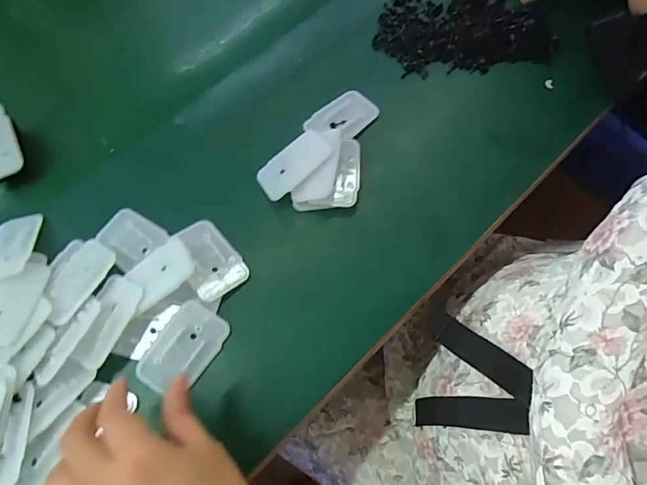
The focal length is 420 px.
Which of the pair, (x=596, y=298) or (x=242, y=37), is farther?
(x=242, y=37)

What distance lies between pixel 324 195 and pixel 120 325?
194mm

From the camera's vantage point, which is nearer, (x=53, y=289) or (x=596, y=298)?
(x=596, y=298)

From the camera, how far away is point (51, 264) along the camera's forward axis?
35.4 centimetres

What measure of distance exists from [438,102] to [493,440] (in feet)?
1.024

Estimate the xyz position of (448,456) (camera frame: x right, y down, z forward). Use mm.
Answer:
(103, 176, 342)

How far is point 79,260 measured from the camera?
351mm

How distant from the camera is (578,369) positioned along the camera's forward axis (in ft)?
0.712

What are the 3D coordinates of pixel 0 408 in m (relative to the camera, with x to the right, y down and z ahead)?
(-0.229, 0.118, 0.300)

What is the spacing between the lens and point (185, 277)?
331 mm

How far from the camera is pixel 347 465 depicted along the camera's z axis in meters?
0.416

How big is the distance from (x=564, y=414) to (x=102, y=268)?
1.111ft

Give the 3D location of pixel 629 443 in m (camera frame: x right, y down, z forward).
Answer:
(0.123, 0.080, 0.166)

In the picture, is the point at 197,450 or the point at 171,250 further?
the point at 171,250

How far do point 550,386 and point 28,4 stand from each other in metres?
0.723

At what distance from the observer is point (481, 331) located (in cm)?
35.0

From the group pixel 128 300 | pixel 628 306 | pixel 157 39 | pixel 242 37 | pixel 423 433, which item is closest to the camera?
pixel 628 306

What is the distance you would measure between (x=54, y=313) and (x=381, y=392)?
311mm

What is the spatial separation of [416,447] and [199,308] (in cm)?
22.7

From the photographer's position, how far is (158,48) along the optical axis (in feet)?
2.263

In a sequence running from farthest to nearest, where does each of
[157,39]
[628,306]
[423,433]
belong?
[157,39] → [423,433] → [628,306]

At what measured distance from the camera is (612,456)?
0.587 ft

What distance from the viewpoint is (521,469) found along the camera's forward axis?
0.290m
